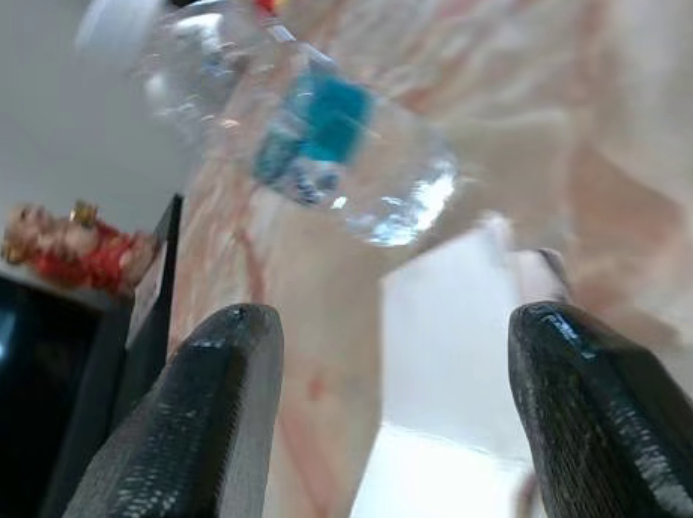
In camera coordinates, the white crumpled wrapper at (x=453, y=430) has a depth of 15.0 centimetres.
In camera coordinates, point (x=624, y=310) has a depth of 14.9 centimetres.
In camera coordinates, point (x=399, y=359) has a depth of 18.2 centimetres.
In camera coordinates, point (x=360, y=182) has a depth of 22.3 centimetres.
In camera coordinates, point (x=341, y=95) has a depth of 21.5 centimetres.
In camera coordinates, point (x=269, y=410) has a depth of 9.6 centimetres.
